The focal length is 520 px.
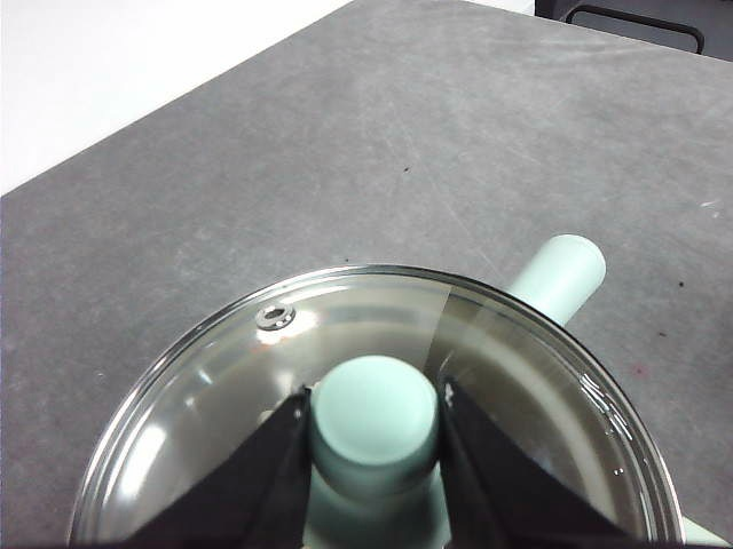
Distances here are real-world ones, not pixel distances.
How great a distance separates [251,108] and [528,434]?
48.9 cm

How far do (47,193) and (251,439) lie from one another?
18.73 inches

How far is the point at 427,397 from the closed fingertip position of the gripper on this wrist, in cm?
2.7

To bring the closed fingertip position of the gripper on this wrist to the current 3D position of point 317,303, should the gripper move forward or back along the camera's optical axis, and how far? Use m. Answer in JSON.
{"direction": "forward", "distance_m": 0.047}

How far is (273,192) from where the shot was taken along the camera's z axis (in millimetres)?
460

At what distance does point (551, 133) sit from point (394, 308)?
39.3 centimetres

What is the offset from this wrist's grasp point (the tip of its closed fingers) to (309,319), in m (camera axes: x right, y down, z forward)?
(-0.022, -0.012, 0.045)

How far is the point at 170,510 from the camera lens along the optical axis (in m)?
0.075

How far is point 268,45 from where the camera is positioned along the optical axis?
2.116ft

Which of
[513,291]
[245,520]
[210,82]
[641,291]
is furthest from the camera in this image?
[210,82]

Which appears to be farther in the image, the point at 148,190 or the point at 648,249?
the point at 148,190

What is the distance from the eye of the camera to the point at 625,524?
0.459 ft

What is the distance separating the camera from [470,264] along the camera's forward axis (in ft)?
1.296

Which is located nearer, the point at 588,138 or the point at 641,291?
the point at 641,291

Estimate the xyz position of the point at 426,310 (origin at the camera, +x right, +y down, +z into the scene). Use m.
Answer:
(0.018, 0.012, 0.180)

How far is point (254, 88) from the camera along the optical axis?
1.901 feet

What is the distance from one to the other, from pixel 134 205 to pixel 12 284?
111 millimetres

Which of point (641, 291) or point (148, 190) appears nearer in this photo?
point (641, 291)

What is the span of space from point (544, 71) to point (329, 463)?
1.915 ft

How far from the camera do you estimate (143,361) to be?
0.346m

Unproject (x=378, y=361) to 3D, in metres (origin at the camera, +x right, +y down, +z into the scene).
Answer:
(0.001, 0.019, 0.113)

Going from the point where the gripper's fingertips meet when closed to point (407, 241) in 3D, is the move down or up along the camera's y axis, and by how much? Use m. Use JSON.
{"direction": "up", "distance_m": 0.053}

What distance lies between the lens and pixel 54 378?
0.341m

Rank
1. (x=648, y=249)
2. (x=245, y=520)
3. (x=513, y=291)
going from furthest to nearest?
(x=648, y=249), (x=513, y=291), (x=245, y=520)

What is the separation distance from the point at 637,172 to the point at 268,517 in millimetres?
468

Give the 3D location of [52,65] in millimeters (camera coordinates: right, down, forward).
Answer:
(-286, -186, 461)

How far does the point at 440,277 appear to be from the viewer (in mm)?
184
